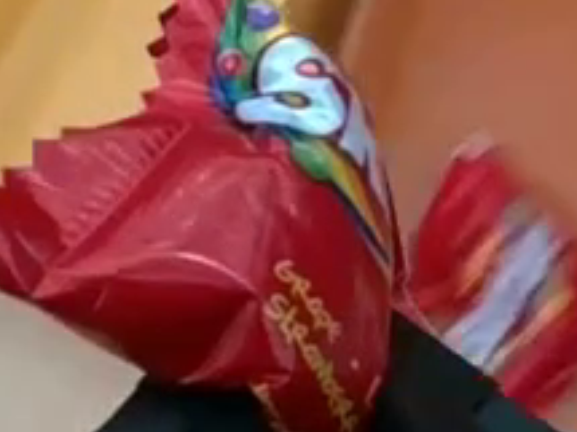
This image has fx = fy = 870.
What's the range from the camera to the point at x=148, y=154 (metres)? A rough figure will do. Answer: Roughly 0.09 m
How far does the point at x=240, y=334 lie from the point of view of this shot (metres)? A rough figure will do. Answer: Roughly 0.07 m
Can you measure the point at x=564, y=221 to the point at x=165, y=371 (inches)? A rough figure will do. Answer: Roughly 9 in
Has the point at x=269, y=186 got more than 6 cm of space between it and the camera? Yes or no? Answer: Yes
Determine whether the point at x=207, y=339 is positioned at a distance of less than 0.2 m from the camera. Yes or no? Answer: Yes
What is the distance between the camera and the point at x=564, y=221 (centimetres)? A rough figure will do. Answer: Roughly 28 cm
